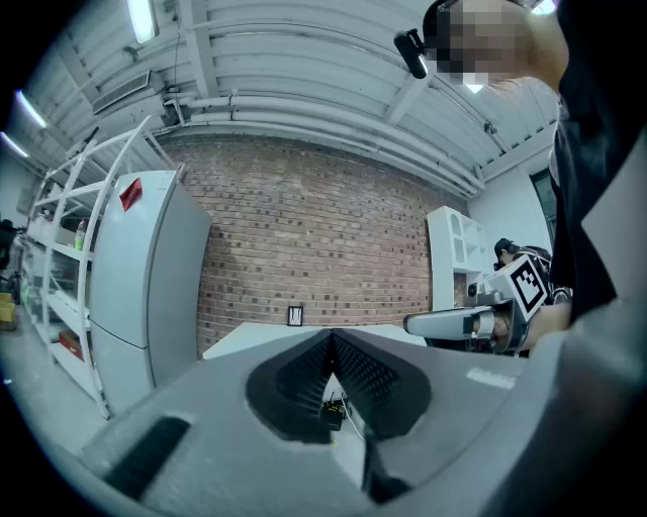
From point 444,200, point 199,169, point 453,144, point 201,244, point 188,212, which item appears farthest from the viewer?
point 444,200

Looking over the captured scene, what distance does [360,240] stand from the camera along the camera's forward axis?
54.41 inches

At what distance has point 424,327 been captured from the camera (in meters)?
0.149

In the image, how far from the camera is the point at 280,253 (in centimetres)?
118.7

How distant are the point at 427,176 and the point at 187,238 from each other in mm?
2703

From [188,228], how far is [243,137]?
1228mm

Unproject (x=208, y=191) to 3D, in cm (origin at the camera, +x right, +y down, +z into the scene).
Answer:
(-106.4, -58.2, 111.2)

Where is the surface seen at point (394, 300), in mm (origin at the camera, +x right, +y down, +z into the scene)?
(646, 428, 1367)

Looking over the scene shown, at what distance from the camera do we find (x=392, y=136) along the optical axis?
4.374 ft

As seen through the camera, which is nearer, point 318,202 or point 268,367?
point 268,367

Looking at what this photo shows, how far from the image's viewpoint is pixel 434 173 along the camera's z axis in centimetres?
167.7

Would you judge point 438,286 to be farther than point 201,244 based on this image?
Yes

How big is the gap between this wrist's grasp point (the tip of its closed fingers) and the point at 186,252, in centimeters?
109.7

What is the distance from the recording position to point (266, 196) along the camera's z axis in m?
1.235

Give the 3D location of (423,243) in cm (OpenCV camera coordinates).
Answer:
(109.6, -13.9, 158.6)

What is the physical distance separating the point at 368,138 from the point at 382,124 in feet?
0.700

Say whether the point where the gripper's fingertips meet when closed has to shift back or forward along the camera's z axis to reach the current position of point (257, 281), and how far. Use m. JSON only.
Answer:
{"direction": "forward", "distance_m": 0.996}

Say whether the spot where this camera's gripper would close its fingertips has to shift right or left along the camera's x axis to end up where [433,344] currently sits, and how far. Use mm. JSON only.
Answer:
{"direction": "right", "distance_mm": 136}

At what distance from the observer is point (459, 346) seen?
14.6 cm

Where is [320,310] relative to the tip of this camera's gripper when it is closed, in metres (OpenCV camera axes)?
(-0.059, 0.386, 1.075)

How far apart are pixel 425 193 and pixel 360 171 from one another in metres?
0.978

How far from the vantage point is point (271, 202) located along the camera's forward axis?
1237mm

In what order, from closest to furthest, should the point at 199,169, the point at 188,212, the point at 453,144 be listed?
the point at 188,212 < the point at 199,169 < the point at 453,144

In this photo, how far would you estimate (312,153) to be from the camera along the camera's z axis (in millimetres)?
1433

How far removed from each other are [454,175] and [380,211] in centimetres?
135.4

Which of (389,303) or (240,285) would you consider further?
(389,303)

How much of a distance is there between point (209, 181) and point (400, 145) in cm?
199.7
